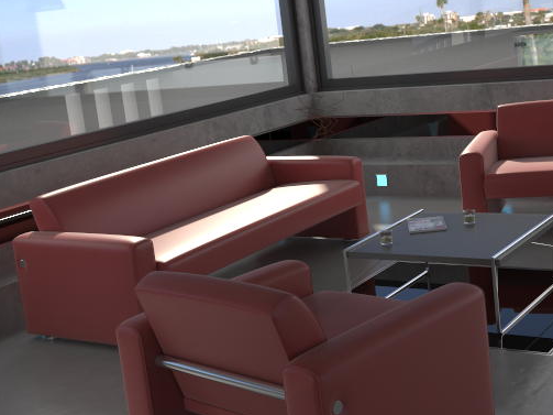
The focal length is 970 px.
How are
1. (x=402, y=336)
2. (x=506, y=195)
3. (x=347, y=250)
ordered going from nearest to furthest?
(x=402, y=336)
(x=347, y=250)
(x=506, y=195)

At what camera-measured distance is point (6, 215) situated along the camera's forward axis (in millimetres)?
6801

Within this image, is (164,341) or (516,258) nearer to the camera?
(164,341)

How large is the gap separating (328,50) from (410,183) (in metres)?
1.77

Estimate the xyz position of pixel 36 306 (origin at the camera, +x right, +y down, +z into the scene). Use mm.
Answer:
(-1471, 606, 6072)

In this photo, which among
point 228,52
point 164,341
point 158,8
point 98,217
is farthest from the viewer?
point 228,52

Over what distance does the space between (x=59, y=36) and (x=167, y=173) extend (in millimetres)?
1403

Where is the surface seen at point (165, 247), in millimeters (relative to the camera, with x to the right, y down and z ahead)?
(-673, 239, 5965)

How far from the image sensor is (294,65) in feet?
32.1

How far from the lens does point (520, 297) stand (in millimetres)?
5814

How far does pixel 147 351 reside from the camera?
402cm

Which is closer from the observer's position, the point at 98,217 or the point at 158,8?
the point at 98,217

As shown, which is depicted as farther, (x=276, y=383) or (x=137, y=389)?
(x=137, y=389)

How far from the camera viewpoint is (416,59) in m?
9.32

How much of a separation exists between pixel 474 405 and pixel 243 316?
43.2 inches

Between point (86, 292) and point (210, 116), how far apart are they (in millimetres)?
3230

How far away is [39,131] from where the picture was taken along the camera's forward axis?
7.21m

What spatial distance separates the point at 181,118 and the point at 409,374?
515 cm

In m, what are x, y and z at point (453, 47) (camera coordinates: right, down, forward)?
(1.66, -1.50, 9.06)

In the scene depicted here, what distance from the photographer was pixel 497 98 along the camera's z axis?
28.7 ft

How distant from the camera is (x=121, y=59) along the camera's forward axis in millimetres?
7876

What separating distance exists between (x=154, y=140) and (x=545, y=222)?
3.47 meters

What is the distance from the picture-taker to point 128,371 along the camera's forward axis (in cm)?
409
